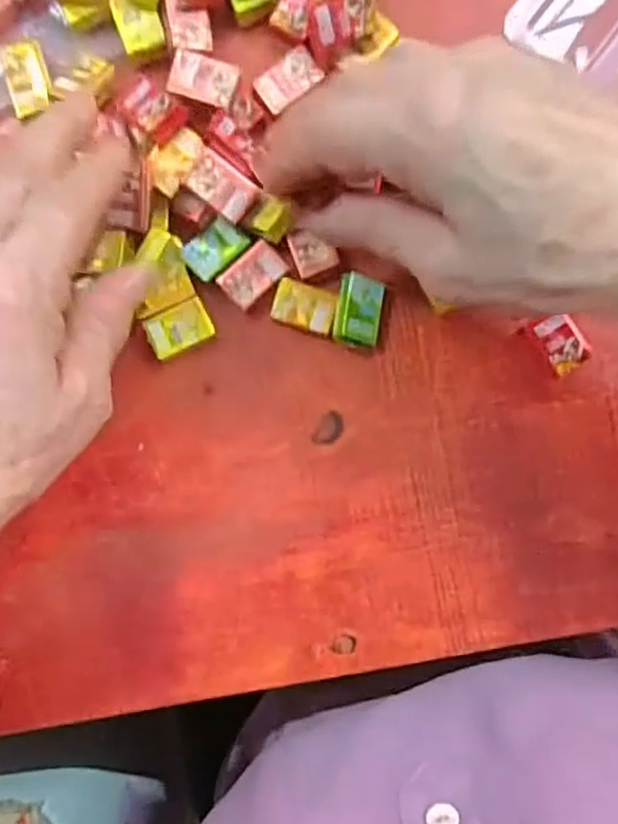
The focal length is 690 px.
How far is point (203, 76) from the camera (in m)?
0.259
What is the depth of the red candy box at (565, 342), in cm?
27.0
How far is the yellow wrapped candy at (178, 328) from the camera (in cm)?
27.4
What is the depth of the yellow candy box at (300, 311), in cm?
27.1
